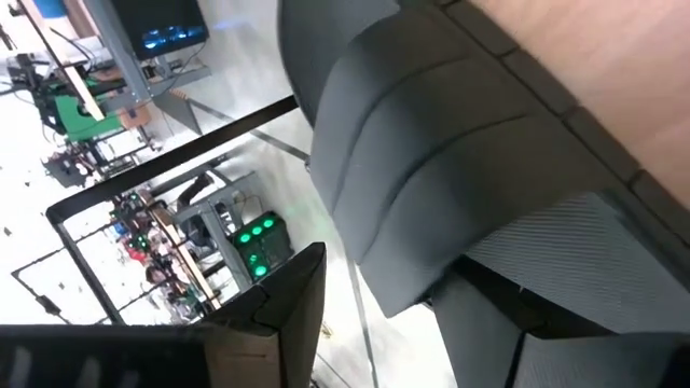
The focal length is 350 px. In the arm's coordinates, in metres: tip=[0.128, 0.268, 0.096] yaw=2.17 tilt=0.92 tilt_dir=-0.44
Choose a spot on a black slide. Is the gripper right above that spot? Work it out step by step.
Black slide: at (431, 129)
Where the gripper would land: (383, 256)
Gap right in the picture ≈ -0.001 m
Gap up in the picture ≈ 0.039 m
Picture right, in the arm's axes = (cos(yaw), sin(yaw)) = (cos(2.17), sin(2.17)) = (-0.564, 0.826)
Picture up, in the arm's axes = (-sin(yaw), cos(yaw)) = (-0.826, -0.564)
Move = gap right × picture right + gap up × picture up = -0.001 × (-0.564, 0.826) + 0.039 × (-0.826, -0.564) = (-0.032, -0.023) m
Goal = tip + move = (0.128, 0.268) + (-0.032, -0.023) = (0.096, 0.245) m
Distance to move = √((-0.032)² + (-0.023)²) = 0.039 m
Lined up (within 0.02 m)? 0.039 ≥ 0.02, so no
